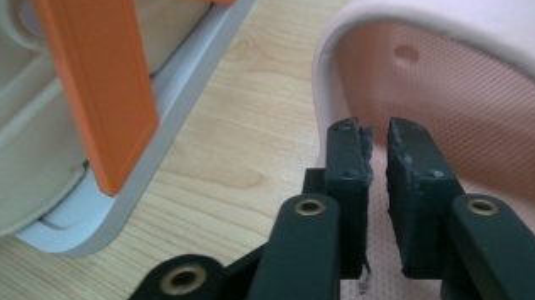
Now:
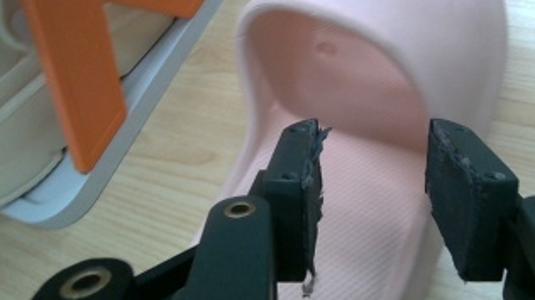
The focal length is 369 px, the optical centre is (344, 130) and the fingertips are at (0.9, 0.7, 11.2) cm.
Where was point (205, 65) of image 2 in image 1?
[248, 62]
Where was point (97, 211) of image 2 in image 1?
[125, 237]
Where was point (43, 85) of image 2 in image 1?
[60, 90]
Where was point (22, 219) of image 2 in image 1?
[41, 247]
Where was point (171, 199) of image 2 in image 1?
[213, 230]
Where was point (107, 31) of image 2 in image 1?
[136, 23]
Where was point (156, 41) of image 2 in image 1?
[190, 31]
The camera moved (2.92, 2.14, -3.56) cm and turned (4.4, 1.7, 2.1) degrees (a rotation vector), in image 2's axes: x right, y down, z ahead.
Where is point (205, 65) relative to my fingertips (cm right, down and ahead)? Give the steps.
Same point in image 1: (248, 62)
Lens distortion: small
Corrected for the turn = (248, 62) rotated by (-4.4, -1.7, -2.1) degrees = (235, 94)
Disparity in x = 235 - 205 = 30 px
Pixels from centre = 235 - 344 = -109 px
Depth = (focal length · move right - pixels from centre · move ahead) / disparity = (369 · 2.92 - (-109) · (-3.56)) / 30 = (1077.48 - 388.04) / 30 = 689.44 / 30 = 23.0 cm
Right of the camera = (x - centre x) · depth / focal length = (205 - 344) · 23.0 / 369 = -8.7 cm
Down from the camera = (y - centre y) · depth / focal length = (65 - 130) · 23.0 / 369 = -4.1 cm
Offset = (right, down, depth) - fingertips = (-8.7, -4.1, 23.0) - (0.9, 0.7, 11.2) = (-9.6, -4.8, 11.8) cm
Is that point where the fingertips would close? no
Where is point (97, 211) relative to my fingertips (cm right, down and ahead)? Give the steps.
Same point in image 1: (125, 237)
Lens distortion: small
Corrected for the turn = (125, 237) rotated by (-4.4, -1.7, -2.1) degrees = (109, 279)
Disparity in y = 279 - 211 = 68 px
Pixels from centre = 279 - 130 = 149 px
Depth = (focal length · move down - pixels from centre · move ahead) / disparity = (369 · 2.14 - 149 · (-3.56)) / 68 = (789.66 - (-530.44)) / 68 = 1320.1 / 68 = 19.4 cm
Right of the camera = (x - centre x) · depth / focal length = (97 - 344) · 19.4 / 369 = -13.0 cm
Down from the camera = (y - centre y) · depth / focal length = (211 - 130) · 19.4 / 369 = 4.3 cm
Offset = (right, down, depth) - fingertips = (-13.0, 4.3, 19.4) - (0.9, 0.7, 11.2) = (-13.9, 3.6, 8.2) cm
Is that point where the fingertips would close? no
